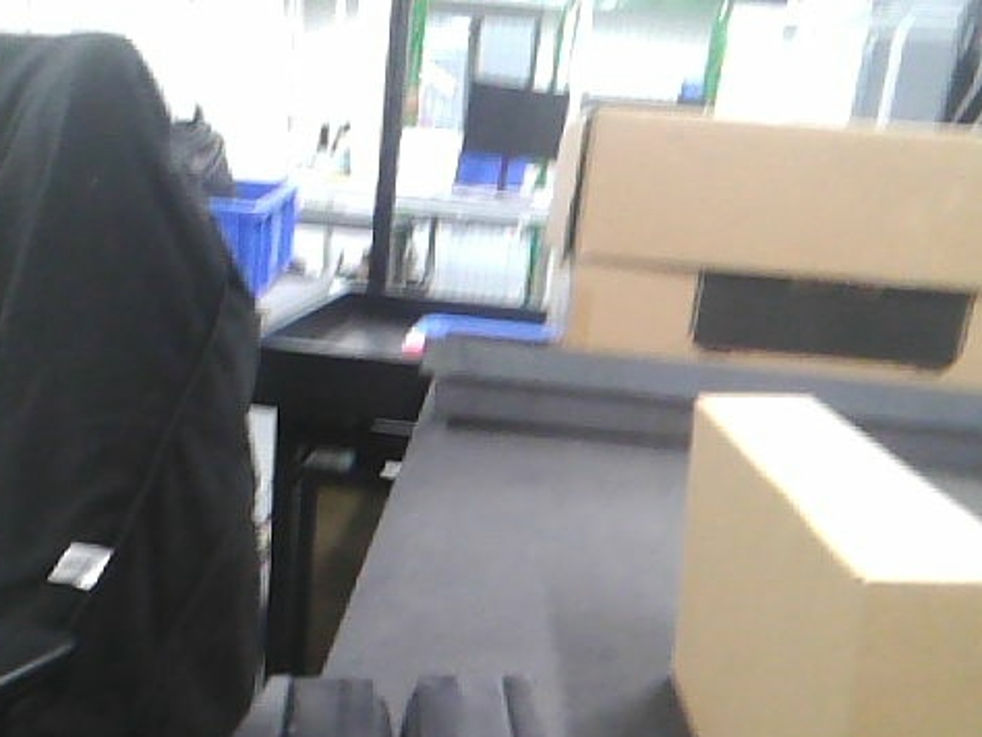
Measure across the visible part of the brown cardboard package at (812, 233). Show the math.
Real span ~ 21.5 cm
Opposite edges: (802, 368), (821, 129)
Span in pixels = sqrt((821 - 802)**2 + (368 - 129)**2) = 240 px
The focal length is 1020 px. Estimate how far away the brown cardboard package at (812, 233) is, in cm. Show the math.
Distance = focal length * real span / span in pixels = 1020 * 21.5 / 240 = 91.4 cm
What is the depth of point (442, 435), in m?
0.965
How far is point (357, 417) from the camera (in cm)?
142.3
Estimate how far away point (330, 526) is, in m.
1.531
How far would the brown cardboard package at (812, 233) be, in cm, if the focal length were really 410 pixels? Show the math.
Distance = focal length * real span / span in pixels = 410 * 21.5 / 240 = 36.7 cm
